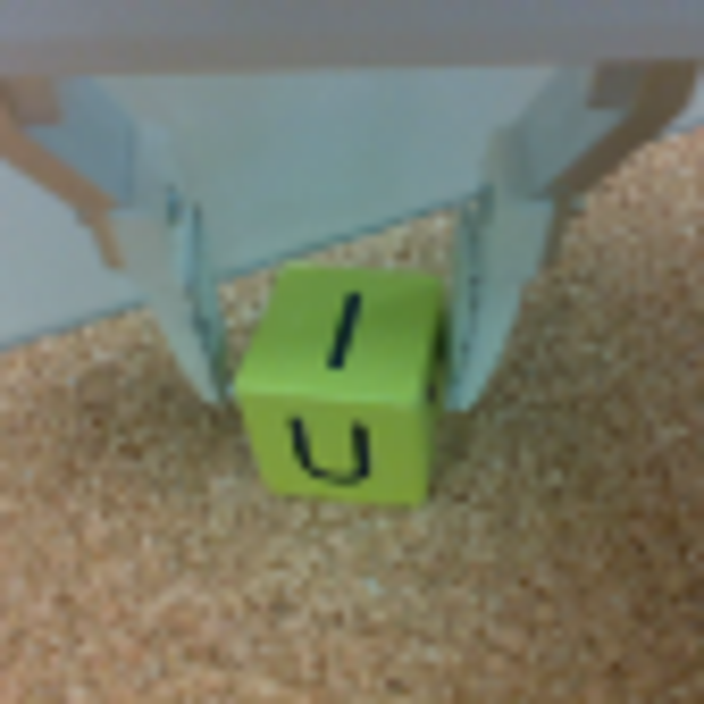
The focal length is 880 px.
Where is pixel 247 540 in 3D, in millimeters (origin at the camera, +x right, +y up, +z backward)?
(-21, -36, -167)

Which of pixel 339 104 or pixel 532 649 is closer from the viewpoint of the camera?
pixel 532 649

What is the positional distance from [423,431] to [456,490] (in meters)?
0.013

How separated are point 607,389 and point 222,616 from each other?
90mm

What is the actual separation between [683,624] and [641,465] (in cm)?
3.2

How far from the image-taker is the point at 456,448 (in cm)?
17.8

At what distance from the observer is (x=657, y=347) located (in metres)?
0.190

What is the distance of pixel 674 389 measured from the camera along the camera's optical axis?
0.183m

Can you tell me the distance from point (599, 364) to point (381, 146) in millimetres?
77

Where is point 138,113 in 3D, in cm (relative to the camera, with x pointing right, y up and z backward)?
(-5.2, 5.6, -20.6)

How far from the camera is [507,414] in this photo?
0.182 metres

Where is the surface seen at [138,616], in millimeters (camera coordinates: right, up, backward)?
(-40, -47, -158)

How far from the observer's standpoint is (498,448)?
17.7 centimetres

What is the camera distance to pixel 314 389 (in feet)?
0.541

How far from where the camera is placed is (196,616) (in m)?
0.157

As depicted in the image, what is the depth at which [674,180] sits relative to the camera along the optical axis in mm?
227

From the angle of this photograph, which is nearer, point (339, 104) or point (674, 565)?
point (674, 565)

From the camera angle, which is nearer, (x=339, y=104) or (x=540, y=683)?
(x=540, y=683)

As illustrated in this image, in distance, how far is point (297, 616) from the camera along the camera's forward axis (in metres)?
0.156

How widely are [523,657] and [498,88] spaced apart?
0.140 m

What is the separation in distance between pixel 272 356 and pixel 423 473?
0.128ft
